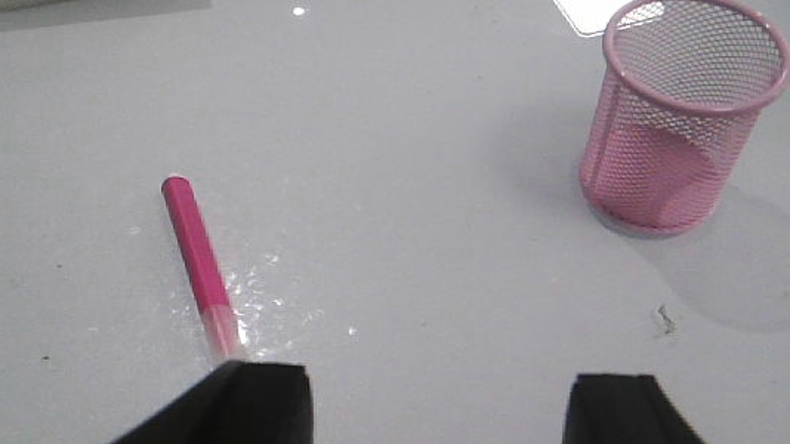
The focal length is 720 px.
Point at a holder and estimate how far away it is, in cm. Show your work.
Location: (690, 114)
Endpoints: (603, 214), (728, 1)
Size in the image = sqrt((728 - 603)**2 + (214 - 1)**2) = 247 px
Physical size ~ 12.4 cm
Distance from the camera = focal length * physical size / size in the image = 720 * 12.4 / 247 = 36.1 cm
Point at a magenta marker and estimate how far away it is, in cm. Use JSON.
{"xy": [198, 262], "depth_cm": 37.5}
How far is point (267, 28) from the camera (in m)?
0.506
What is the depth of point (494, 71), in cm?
48.2
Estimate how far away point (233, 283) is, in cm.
38.5
